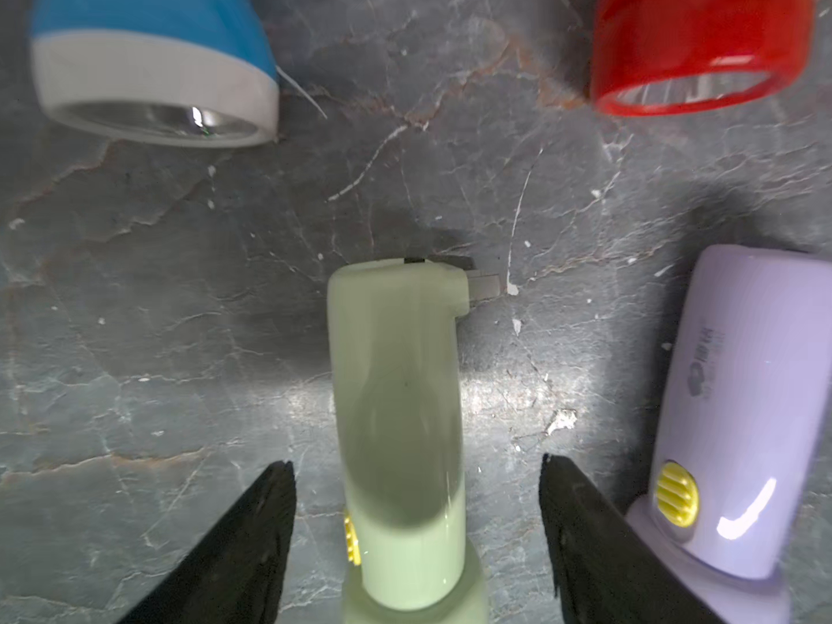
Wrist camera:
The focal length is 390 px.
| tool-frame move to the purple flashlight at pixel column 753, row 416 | Right 9.2 cm, then up 0.6 cm, then forward 1.5 cm. |
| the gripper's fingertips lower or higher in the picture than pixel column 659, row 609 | Higher. |
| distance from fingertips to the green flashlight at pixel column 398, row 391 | 2.1 cm. |
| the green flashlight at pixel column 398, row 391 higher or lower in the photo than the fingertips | Higher. |
